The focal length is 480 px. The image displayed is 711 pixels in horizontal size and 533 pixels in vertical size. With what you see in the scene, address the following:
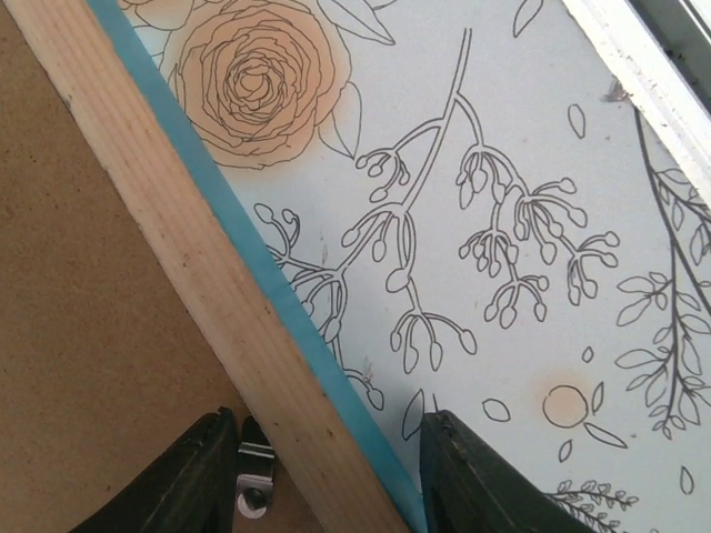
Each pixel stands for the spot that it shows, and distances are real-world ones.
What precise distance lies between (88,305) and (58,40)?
5.4 cm

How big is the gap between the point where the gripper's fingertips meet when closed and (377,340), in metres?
0.023

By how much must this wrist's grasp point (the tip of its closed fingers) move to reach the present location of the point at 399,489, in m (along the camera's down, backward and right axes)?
(0.015, -0.011, 0.015)

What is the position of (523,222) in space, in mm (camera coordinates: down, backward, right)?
(-9, -102, 35)

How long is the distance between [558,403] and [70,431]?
10.7cm

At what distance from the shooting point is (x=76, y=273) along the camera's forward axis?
10.0 cm

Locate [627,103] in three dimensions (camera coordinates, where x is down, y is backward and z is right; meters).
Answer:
(-0.033, -0.100, 0.054)

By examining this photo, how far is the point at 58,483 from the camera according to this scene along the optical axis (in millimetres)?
104

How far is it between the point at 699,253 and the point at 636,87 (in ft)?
0.117

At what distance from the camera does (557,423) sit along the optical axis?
10.4 centimetres

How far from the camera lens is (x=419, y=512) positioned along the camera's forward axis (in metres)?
0.106

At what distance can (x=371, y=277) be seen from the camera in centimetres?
10.5

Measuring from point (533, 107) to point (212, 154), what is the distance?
6.9 cm

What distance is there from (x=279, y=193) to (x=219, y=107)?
2.4 cm

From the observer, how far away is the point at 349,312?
0.346ft

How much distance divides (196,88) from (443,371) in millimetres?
83

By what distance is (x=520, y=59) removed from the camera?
0.100 metres

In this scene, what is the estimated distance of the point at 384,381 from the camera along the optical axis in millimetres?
106

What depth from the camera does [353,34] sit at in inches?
4.02

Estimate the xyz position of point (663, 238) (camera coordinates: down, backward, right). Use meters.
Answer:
(-0.006, -0.101, 0.062)

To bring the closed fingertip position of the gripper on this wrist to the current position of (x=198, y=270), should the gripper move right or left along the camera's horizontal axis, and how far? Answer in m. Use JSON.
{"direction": "left", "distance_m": 0.024}
